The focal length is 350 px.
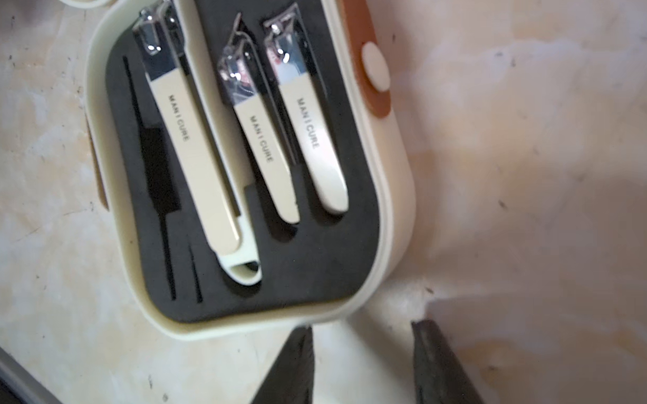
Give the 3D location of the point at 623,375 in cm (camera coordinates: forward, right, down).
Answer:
(7.9, 6.8, 3.6)

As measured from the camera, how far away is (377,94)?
0.089 metres

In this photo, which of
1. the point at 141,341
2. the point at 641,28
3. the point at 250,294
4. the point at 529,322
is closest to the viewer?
the point at 641,28

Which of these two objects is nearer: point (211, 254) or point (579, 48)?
point (579, 48)

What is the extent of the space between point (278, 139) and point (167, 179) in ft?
0.169

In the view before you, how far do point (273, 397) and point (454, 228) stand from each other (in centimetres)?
5.6

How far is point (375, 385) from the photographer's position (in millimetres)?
114

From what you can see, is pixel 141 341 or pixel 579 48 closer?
pixel 579 48

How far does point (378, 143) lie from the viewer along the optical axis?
0.284 feet

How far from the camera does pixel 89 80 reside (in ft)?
0.420

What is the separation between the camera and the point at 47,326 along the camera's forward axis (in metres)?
0.220

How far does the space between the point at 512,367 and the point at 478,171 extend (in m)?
0.047

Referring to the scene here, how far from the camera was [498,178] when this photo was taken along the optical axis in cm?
8.6

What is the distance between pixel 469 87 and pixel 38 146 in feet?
0.724

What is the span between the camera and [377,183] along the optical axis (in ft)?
0.286

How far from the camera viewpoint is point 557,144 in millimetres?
78

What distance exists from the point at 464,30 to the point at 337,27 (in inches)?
1.28

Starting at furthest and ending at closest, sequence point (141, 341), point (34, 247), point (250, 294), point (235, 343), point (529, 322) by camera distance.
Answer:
point (34, 247) > point (141, 341) > point (235, 343) > point (250, 294) > point (529, 322)

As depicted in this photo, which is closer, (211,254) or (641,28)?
(641,28)

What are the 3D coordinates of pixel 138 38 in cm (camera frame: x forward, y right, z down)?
(11.2, -5.8, -4.9)

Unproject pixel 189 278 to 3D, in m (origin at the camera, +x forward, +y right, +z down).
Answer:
(0.128, -0.044, 0.023)

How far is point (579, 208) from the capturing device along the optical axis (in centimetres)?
7.8

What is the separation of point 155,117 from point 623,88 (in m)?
0.132
